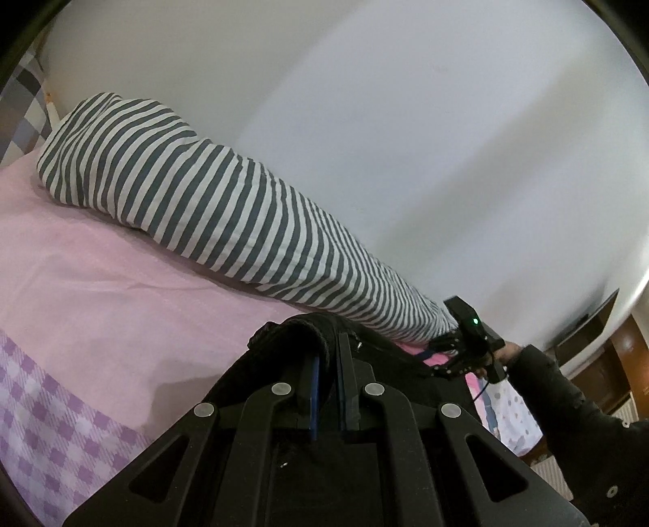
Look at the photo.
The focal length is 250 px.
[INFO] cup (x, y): not visible
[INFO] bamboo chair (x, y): no bamboo chair in view
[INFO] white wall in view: true
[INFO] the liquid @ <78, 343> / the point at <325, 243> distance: no liquid in view
